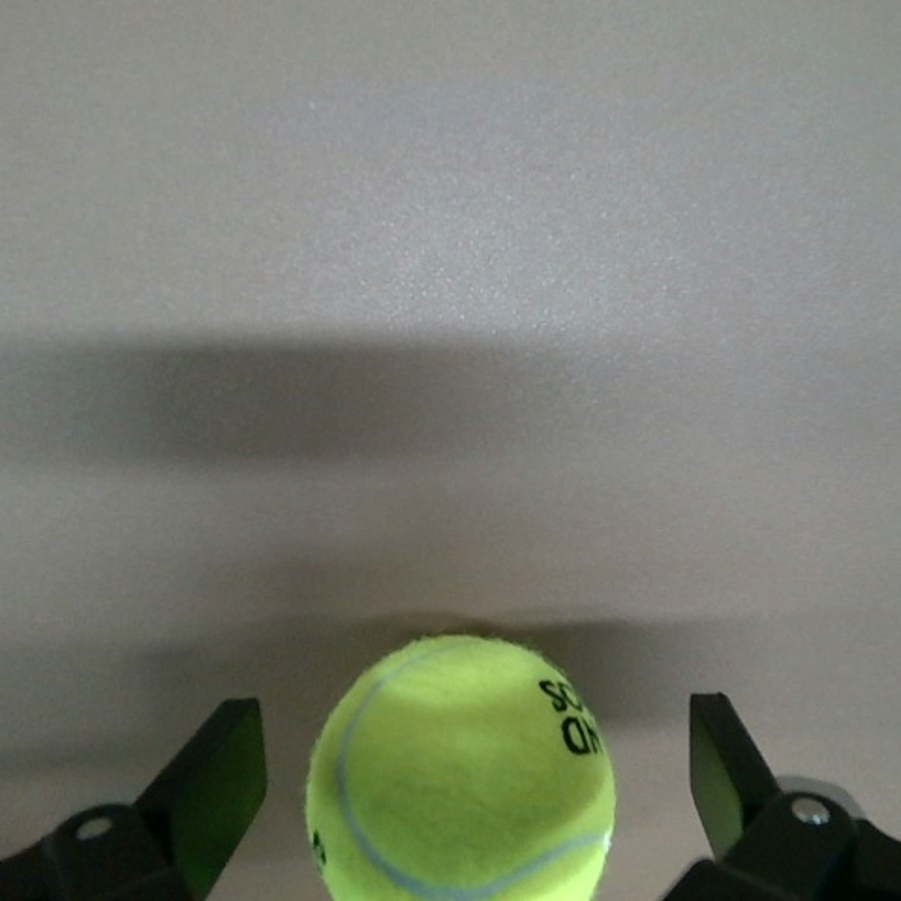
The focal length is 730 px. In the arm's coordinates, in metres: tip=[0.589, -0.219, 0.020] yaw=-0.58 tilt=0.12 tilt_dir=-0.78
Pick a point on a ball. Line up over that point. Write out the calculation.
Ball: at (462, 778)
Where the gripper would land: (478, 717)
Error right in the picture: about -0.004 m
Error up in the picture: about 0.001 m
Picture right, in the arm's axes = (cos(yaw), sin(yaw)) = (cos(-0.58), sin(-0.58)) = (0.836, -0.548)
Picture up, in the arm's axes = (-sin(yaw), cos(yaw)) = (0.548, 0.836)
Move = error right * picture right + error up * picture up = -0.004 * (0.836, -0.548) + 0.001 * (0.548, 0.836) = (-0.003, 0.003) m
Goal = tip + move = (0.589, -0.219) + (-0.003, 0.003) = (0.586, -0.216) m
Length of the move = sqrt((-0.003)^2 + 0.003^2) = 0.004 m
Lined up before moving (within 0.02 m)? 0.004 < 0.02, so yes
